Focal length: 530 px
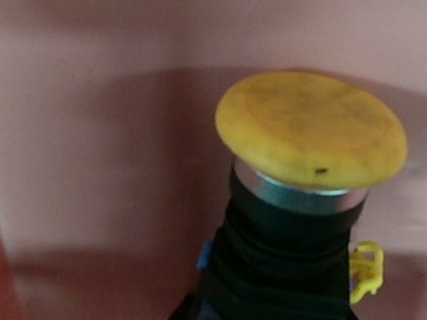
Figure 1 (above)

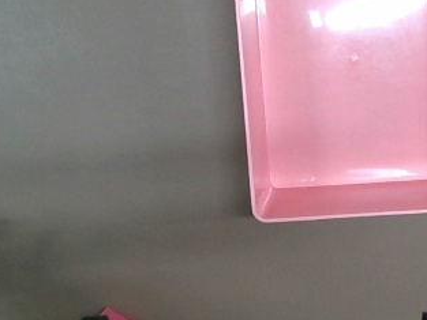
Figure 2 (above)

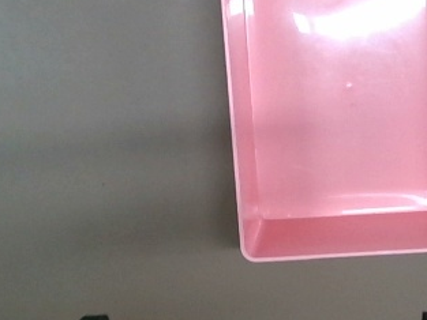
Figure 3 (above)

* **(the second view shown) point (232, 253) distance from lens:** 67.3 centimetres
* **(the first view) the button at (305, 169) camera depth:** 9.9 centimetres
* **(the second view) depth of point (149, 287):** 70.4 centimetres
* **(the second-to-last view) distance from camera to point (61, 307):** 73.3 centimetres
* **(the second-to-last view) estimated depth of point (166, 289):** 70.0 centimetres
